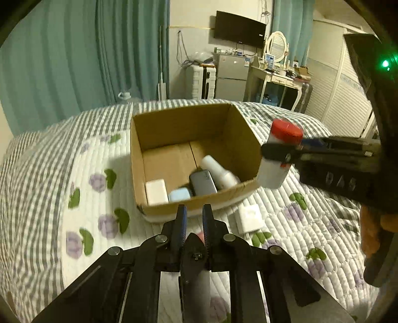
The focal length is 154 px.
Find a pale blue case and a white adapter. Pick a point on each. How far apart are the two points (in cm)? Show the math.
Pale blue case: at (180, 194), depth ~ 28.1 cm
White adapter: at (249, 218), depth ~ 27.2 cm
Difference in the image plane ~ 14.2 cm
Depth difference = 28.1 - 27.2 = 0.9 cm
Total distance = sqrt(difference in the image plane**2 + depth difference**2) = sqrt(14.2**2 + 0.9**2) = 14.2 cm
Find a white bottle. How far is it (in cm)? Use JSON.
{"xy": [221, 172], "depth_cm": 30.1}
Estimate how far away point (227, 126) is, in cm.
35.3
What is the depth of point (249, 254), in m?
0.063
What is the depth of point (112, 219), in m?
0.247
